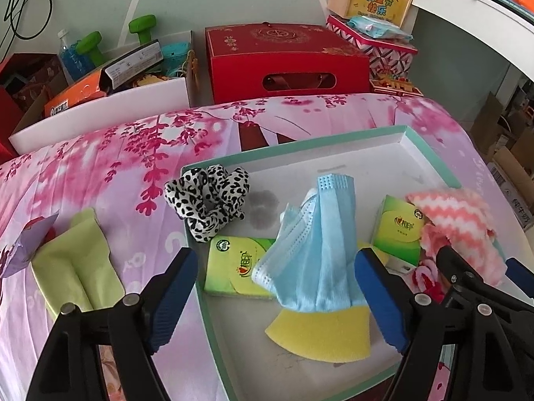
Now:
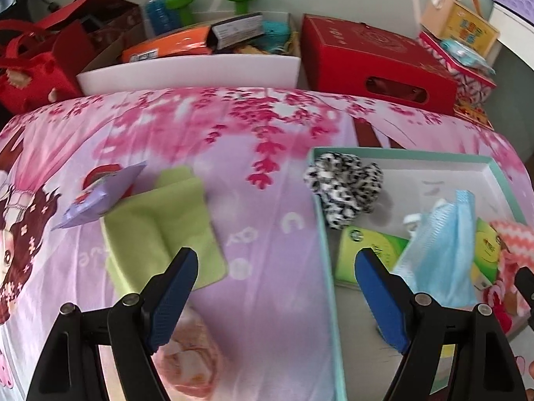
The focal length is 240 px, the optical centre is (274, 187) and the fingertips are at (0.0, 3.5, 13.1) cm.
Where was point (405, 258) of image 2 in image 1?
[262, 262]
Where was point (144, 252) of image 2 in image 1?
[64, 289]
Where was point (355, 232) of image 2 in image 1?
[222, 242]
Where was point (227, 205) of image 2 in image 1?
[121, 236]
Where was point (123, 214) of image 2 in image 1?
[44, 259]
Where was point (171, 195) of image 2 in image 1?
[76, 237]
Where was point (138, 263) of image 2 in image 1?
[61, 299]
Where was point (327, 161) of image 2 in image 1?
[185, 178]
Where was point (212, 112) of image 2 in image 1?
[111, 151]
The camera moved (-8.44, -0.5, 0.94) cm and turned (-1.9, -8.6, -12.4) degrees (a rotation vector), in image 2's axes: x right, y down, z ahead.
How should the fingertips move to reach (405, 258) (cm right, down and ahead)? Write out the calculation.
Match in image 1: (262, 262)
Lens distortion: too large to triangulate
Estimated depth ~ 14.1 cm
Right of the camera ~ 8.9 cm
Down from the camera ~ 4.8 cm
From the fingertips = (right, down, depth) - fingertips = (8.9, 4.8, 14.1) - (0.0, 3.5, 13.1) = (8.9, 1.3, 1.0) cm
Between the fingers? no
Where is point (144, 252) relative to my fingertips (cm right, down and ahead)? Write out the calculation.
Match in image 1: (64, 289)
Lens distortion: too large to triangulate
Estimated depth ~ 16.5 cm
Right of the camera ~ -10.3 cm
Down from the camera ~ 5.1 cm
From the fingertips = (right, down, depth) - fingertips = (-10.3, 5.1, 16.5) - (0.0, 3.5, 13.1) = (-10.3, 1.6, 3.4) cm
Between the fingers? no
